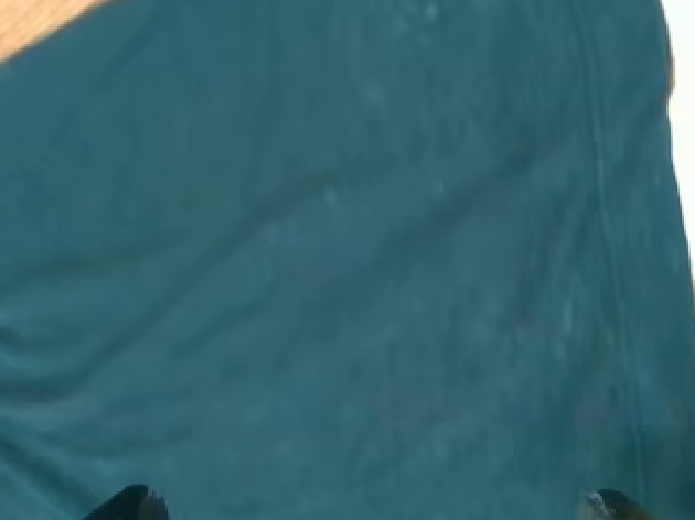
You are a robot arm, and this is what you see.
What's farther from the viewpoint: point (140, 172) or the shirt seen at (334, 247)? point (140, 172)
What is the direct line distance between the shirt seen at (334, 247) and point (479, 483) (cm)? A rough figure will do. Digits only. 10
Depth of point (435, 175) from the viewer (cm)? A rough figure will do. Digits only. 25
Tell me how far into the scene point (616, 320) sits, measured from the camera. Answer in cm. A rough figure will do. Digits only. 23
Which of the two, point (182, 67) or point (479, 483), is further from the camera? point (182, 67)
How far is point (248, 65) from where the picture was taken (cm)? A rough figure will do. Digits only. 29
Range to point (521, 421) (cm)? A rough figure will do. Digits only. 25
What is the direct line distance between point (248, 65) and point (140, 172) (cm)? A rough figure will do. Digits only. 8
